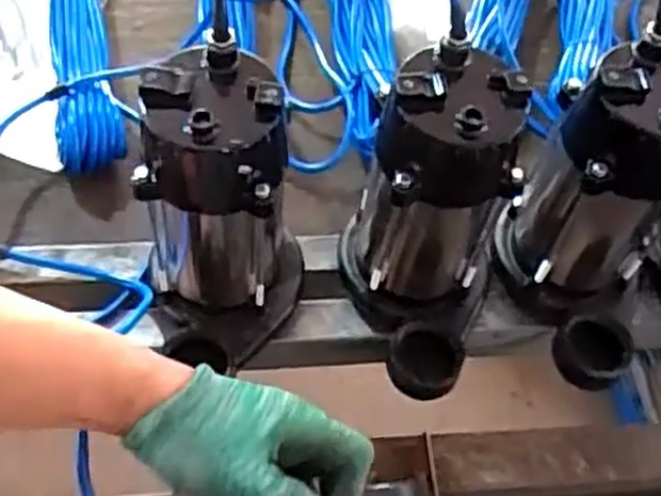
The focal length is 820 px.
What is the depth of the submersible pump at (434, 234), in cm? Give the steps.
Endpoints: (502, 60), (395, 388)
Real size ≈ 24.4 cm
Size in pixels = sqrt((502 - 395)^2 + (388 - 60)^2) = 345 px
Depth = focal length * real size / size in pixels = 820 * 24.4 / 345 = 58.0 cm
